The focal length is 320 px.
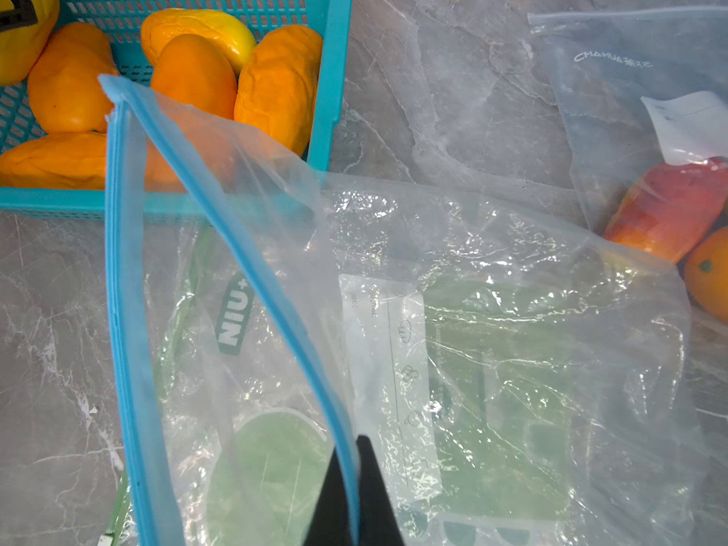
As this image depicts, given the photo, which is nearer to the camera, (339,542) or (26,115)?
(339,542)

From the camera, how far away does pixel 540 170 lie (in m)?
0.304

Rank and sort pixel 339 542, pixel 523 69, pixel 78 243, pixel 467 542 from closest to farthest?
pixel 339 542, pixel 467 542, pixel 78 243, pixel 523 69

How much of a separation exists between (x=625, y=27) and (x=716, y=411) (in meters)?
0.350

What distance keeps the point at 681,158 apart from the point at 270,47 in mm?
348

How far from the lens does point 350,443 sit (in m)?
0.079

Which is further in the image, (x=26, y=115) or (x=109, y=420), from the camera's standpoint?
(x=26, y=115)

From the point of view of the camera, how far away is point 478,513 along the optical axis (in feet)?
0.735

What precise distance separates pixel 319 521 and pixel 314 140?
0.181 m

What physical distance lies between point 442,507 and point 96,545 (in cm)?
25.6

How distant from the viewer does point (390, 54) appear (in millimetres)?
348

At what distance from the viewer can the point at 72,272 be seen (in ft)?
0.965

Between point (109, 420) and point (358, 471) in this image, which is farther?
point (109, 420)

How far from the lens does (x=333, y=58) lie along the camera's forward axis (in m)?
0.213

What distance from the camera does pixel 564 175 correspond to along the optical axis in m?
0.301

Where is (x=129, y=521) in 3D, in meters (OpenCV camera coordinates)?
(-0.176, 0.174, 0.237)

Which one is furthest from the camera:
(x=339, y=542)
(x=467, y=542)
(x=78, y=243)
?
(x=78, y=243)

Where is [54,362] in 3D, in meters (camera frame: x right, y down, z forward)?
(-0.271, 0.073, 0.272)

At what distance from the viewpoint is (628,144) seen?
30.8cm

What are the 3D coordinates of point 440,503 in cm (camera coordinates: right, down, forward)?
(5.2, 14.9, 22.6)

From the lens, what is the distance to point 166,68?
0.250 metres

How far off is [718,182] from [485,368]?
0.699 feet

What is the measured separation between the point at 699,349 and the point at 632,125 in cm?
19.4
